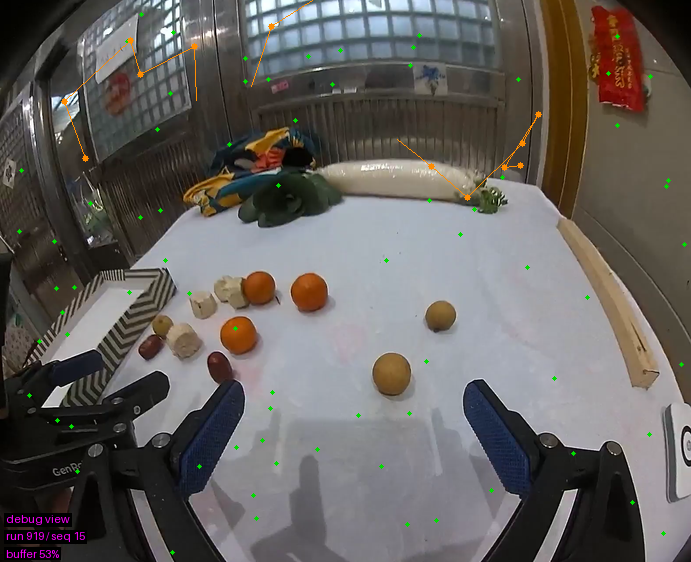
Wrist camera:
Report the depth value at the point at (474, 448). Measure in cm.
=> 12.9 cm
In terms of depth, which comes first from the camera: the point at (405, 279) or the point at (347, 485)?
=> The point at (347, 485)
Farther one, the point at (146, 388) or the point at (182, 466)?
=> The point at (146, 388)
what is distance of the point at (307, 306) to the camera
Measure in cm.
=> 24.0 cm
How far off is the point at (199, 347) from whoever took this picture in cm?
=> 22.3 cm
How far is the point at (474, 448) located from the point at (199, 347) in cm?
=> 24.2 cm
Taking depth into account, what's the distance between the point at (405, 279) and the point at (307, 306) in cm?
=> 10.3 cm
